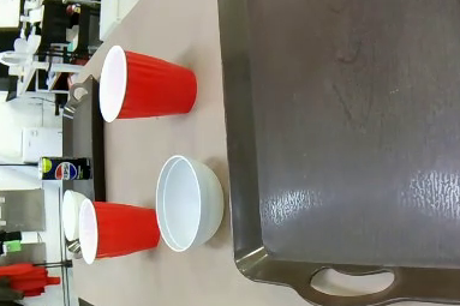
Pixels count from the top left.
Was the camera aimed too far right to have the white bowl near (67, 203) centred?
Answer: yes
To bring the red cup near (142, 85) to the middle of the view, should the viewport pan left or right?
Answer: left
For the slowest grab of the white bowl near (67, 203), should the gripper parked at the left or right edge of the picture be used?
Answer: right
